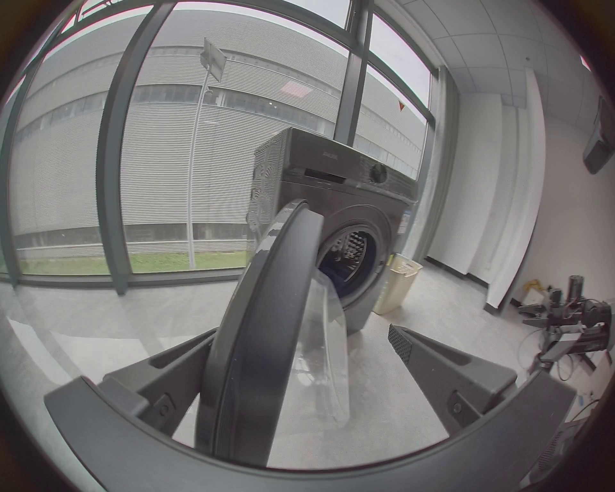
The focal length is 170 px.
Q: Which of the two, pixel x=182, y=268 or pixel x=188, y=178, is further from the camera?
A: pixel x=182, y=268
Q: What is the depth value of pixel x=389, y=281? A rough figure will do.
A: around 37 in
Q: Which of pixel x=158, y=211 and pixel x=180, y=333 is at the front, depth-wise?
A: pixel x=180, y=333
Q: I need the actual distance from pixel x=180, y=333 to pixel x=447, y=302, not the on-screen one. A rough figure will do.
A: around 82 in
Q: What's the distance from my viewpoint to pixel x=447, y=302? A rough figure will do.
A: around 50 in
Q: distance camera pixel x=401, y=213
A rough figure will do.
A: around 23 in
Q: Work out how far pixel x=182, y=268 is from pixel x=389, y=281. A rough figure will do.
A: around 54 in
